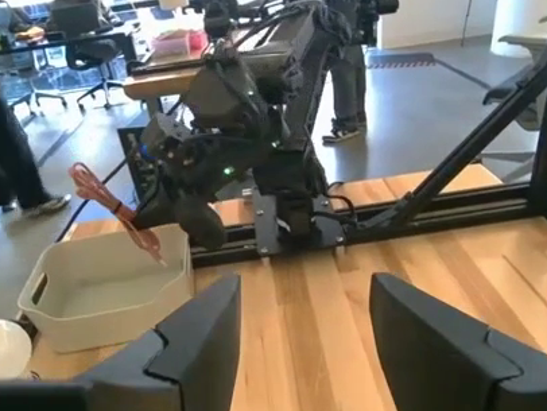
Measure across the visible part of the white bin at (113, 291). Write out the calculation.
Physical size: about 20.0 cm
Edges: (19, 305), (191, 275)
Size in pixels = sqrt((191 - 19)^2 + (305 - 275)^2) = 175 px
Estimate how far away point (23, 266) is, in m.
2.27
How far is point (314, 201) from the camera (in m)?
0.67
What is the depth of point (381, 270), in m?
0.58
